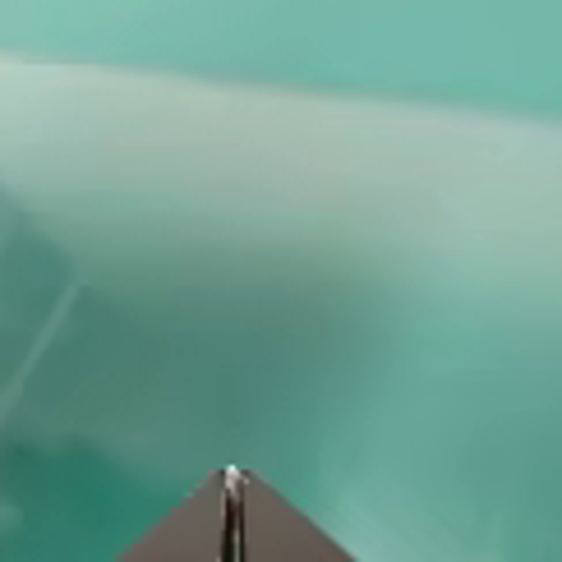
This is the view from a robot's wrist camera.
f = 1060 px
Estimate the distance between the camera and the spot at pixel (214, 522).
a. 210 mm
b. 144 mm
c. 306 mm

b. 144 mm

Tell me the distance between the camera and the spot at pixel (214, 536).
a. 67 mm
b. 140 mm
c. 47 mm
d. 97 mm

b. 140 mm

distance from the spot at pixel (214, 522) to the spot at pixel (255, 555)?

7 mm

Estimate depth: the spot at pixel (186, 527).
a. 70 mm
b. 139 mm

b. 139 mm

